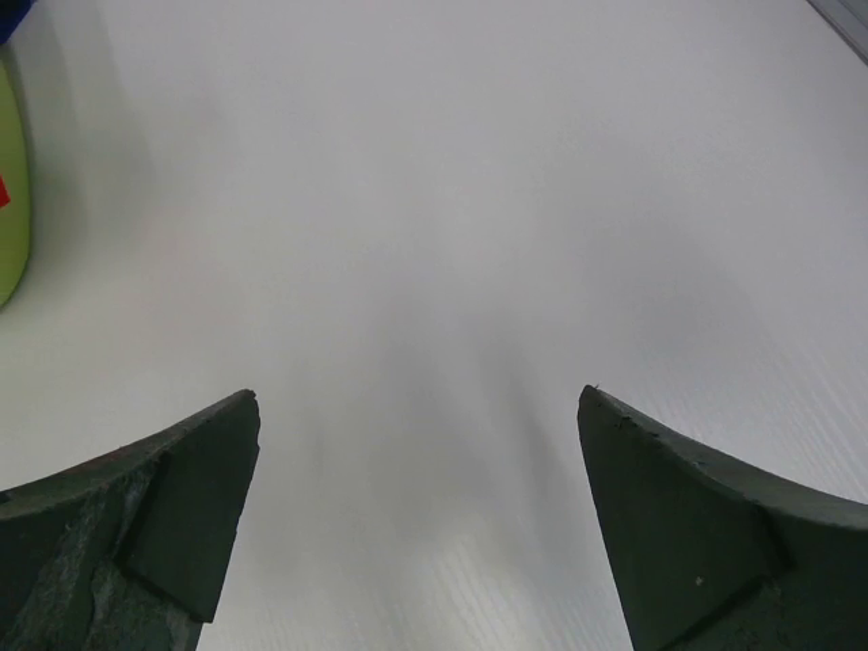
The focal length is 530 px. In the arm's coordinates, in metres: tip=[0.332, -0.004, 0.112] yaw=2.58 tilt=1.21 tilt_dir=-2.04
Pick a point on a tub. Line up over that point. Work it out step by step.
Tub: at (11, 190)
Spot straight below the gripper: (478, 443)
Offset right in the picture ≈ -0.258 m
Offset up in the picture ≈ 0.143 m
Picture right, in the arm's axes = (cos(yaw), sin(yaw)) = (cos(2.58), sin(2.58)) = (-0.846, 0.533)
Picture up, in the arm's axes = (-sin(yaw), cos(yaw)) = (-0.533, -0.846)
Move = offset right × picture right + offset up × picture up = -0.258 × (-0.846, 0.533) + 0.143 × (-0.533, -0.846) = (0.142, -0.258) m
New position = tip + move = (0.332, -0.004) + (0.142, -0.258) = (0.474, -0.262) m
Distance to move = √(0.142² + (-0.258)²) = 0.294 m
Lined up to begin with (within 0.02 m)? 0.294 ≥ 0.02, so no
